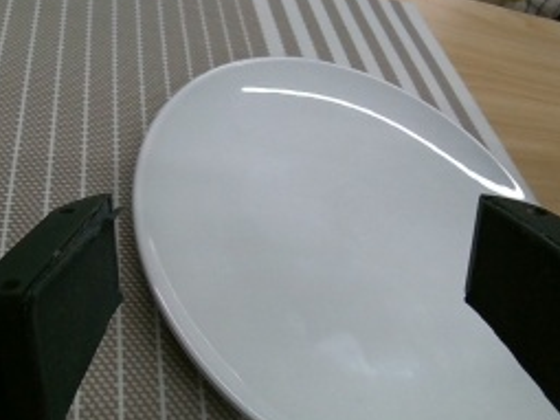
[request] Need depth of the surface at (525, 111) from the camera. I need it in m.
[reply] 0.350
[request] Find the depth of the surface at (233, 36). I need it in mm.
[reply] 273
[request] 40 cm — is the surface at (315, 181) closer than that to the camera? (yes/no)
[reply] yes
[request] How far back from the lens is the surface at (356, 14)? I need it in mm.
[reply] 344
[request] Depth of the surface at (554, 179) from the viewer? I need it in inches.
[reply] 12.2
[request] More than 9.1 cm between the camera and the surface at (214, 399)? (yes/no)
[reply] yes
